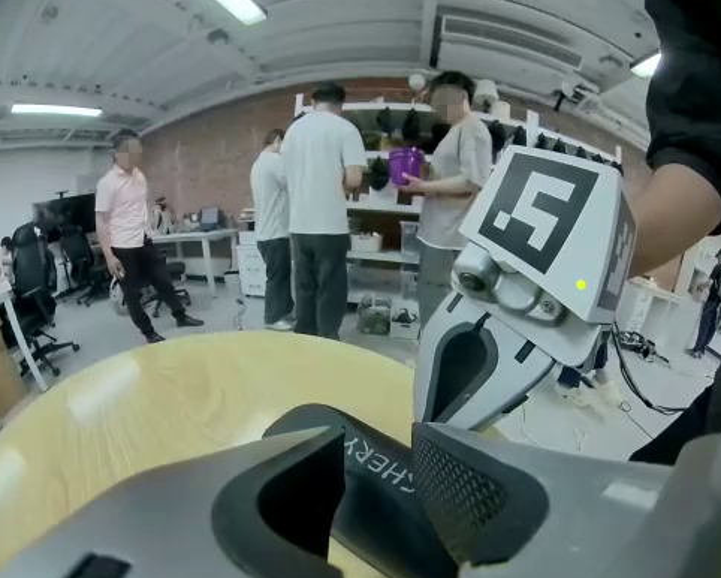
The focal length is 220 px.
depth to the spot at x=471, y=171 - 1044 millimeters
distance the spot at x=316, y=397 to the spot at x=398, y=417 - 90 millimeters
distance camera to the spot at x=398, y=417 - 206 millimeters
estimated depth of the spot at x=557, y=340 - 94 millimeters
